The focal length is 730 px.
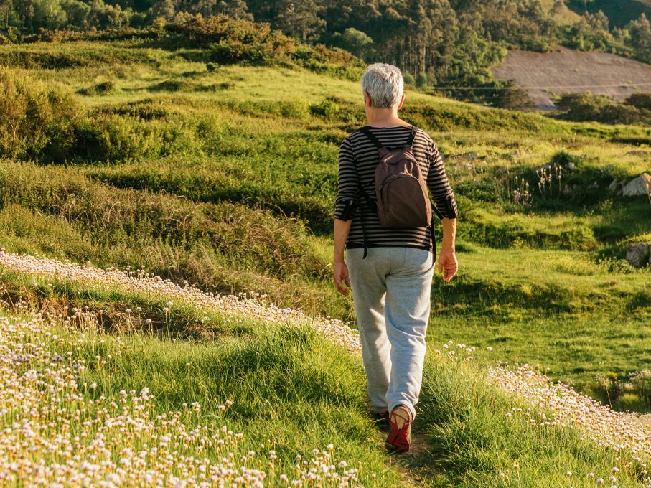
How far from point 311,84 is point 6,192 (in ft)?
106

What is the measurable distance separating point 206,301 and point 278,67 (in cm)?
4357

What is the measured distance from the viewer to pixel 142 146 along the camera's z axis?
23938 mm

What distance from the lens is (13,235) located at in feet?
45.4

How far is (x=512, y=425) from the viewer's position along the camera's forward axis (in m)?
5.23

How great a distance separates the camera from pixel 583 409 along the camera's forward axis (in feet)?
20.8

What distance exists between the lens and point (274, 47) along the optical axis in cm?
5459

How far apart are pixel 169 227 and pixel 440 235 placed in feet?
23.6

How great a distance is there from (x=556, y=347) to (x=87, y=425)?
32.3ft

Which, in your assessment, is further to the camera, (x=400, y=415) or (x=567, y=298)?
(x=567, y=298)

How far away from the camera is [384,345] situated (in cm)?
532

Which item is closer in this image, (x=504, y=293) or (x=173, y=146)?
(x=504, y=293)

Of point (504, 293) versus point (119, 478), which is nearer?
point (119, 478)

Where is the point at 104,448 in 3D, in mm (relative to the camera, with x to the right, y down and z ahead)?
(-1078, 999, 3489)

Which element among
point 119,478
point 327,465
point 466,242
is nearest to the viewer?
point 119,478

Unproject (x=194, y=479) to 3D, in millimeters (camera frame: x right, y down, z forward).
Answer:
(-671, 1211, 3697)

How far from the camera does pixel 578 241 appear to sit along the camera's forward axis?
19698 mm

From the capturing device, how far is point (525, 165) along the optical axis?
25939 mm

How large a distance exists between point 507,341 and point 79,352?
8.92 meters

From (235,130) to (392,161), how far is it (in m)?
24.9

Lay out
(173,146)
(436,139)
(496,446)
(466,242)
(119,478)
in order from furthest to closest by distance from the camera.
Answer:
(436,139)
(173,146)
(466,242)
(496,446)
(119,478)

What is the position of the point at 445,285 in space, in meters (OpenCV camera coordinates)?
(2.58, 0.89, 15.84)

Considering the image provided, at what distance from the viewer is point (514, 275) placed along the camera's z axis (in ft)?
52.5
